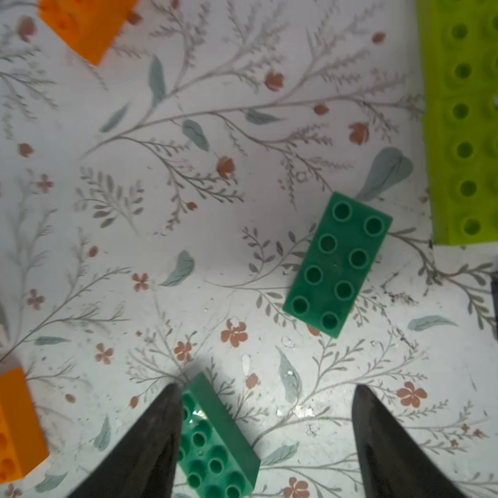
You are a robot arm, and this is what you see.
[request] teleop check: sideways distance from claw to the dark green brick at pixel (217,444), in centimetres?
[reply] Left by 3.0 centimetres
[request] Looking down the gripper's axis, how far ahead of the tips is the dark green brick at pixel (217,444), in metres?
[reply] 0.032 metres
